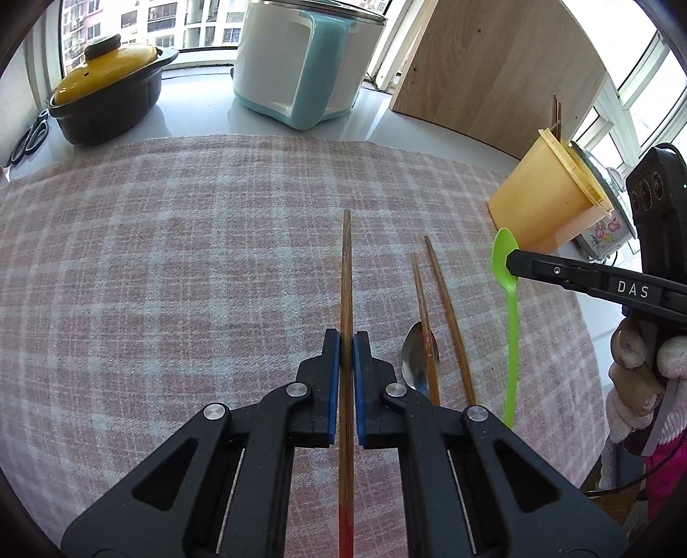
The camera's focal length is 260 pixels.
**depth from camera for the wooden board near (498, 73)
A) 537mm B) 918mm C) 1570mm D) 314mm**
D) 314mm

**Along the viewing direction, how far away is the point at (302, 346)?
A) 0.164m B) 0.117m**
A) 0.164m

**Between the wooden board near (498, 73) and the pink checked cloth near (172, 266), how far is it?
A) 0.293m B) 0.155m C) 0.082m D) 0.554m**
D) 0.554m

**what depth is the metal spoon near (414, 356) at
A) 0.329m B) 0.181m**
B) 0.181m

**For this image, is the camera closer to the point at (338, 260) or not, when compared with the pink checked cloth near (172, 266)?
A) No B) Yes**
A) No

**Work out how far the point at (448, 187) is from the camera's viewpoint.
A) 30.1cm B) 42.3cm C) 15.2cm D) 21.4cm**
A) 30.1cm

